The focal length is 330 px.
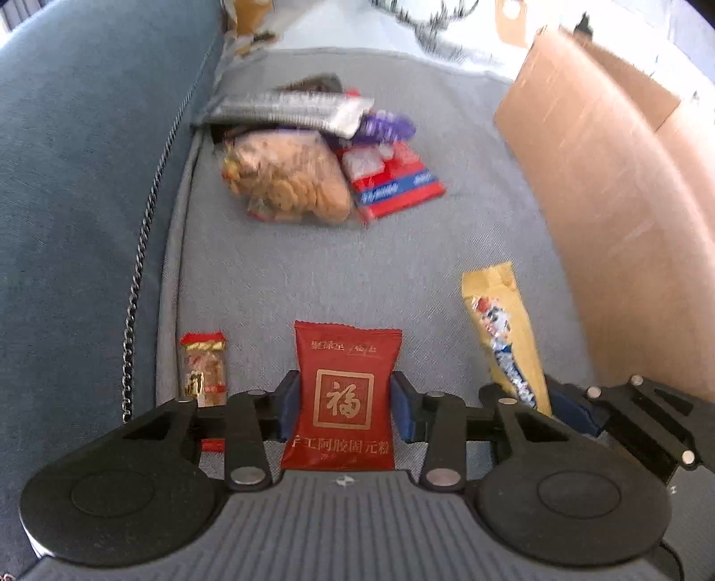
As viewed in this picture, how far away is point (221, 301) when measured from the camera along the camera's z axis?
0.192 metres

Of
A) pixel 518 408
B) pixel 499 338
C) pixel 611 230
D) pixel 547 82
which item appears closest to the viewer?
pixel 518 408

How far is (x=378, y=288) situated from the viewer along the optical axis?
0.658ft

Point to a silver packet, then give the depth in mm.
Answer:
(291, 109), 206 mm

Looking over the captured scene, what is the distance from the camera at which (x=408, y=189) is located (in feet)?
0.739

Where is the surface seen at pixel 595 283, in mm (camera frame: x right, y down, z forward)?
(181, -12, 193)

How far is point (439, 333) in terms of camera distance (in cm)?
19.3

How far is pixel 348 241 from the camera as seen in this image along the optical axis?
0.693 feet

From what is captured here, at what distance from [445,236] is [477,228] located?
0.094 feet

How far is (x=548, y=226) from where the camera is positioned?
0.238 metres

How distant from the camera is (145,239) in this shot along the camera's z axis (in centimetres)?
16.7

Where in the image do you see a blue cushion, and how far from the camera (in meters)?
[90, 178], 0.107 meters

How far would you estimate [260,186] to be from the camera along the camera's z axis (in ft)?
0.621

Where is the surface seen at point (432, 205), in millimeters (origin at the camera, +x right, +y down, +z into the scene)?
(62, -68, 227)

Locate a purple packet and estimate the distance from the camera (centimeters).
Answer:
[384,125], 19.7 centimeters

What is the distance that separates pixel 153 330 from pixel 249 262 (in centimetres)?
7.4

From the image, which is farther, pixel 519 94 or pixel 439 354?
pixel 519 94

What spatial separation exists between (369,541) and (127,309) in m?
0.156

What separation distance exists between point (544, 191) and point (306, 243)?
0.203 metres

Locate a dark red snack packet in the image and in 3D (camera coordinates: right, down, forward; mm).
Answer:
[344, 397], at (-1, 44, 145)

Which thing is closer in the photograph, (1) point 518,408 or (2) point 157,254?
(1) point 518,408
